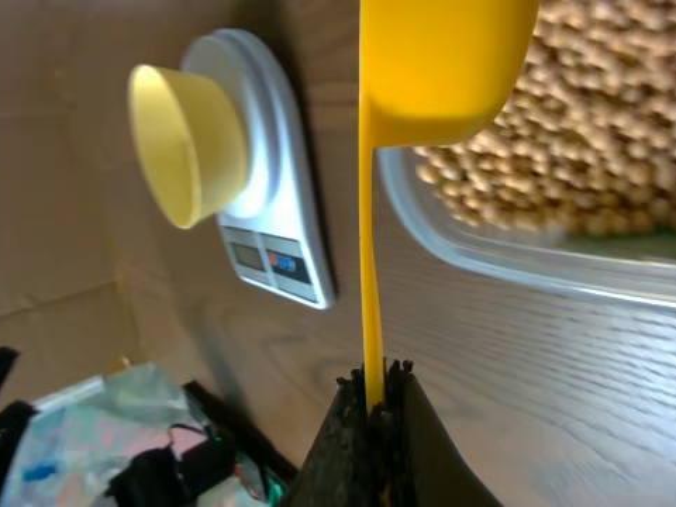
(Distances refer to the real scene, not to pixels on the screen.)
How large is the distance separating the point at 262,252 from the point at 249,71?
15.7 centimetres

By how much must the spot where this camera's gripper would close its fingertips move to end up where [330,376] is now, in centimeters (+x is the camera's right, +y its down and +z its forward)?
(-1.2, 7.8, 32.3)

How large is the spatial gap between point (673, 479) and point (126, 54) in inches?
27.63

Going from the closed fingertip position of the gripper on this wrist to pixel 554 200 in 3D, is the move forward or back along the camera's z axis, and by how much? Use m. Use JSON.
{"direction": "forward", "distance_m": 0.056}

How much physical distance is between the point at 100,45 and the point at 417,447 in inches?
31.41

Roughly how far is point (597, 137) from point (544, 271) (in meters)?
0.046

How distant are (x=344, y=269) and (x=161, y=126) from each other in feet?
0.634

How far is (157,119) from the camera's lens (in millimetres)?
377

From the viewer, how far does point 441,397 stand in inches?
11.93

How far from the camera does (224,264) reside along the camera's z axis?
545mm

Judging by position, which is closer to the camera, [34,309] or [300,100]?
[300,100]

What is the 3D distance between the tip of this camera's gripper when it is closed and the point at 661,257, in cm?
9.2

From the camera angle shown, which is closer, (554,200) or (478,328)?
(554,200)

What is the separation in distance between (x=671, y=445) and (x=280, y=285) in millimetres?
297

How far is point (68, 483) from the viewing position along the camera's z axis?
1075 mm

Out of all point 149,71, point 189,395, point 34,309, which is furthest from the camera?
point 34,309

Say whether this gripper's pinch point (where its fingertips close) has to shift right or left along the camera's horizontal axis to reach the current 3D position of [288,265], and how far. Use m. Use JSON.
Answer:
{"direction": "left", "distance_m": 0.046}

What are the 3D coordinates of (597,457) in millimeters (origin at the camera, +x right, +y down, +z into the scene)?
(131, 102, 221)

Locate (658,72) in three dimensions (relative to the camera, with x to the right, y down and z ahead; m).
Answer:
(0.091, -0.052, 0.123)

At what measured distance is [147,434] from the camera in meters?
1.166

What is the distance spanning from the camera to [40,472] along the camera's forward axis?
1040 mm

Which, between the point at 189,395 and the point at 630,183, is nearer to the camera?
the point at 630,183

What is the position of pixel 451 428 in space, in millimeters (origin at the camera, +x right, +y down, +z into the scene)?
(77, 119, 305)

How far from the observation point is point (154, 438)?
3.856 ft

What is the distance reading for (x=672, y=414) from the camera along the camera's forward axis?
18.6 centimetres

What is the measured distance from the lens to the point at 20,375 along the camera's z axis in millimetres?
989

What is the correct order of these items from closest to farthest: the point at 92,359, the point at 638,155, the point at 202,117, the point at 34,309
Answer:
the point at 638,155
the point at 202,117
the point at 34,309
the point at 92,359
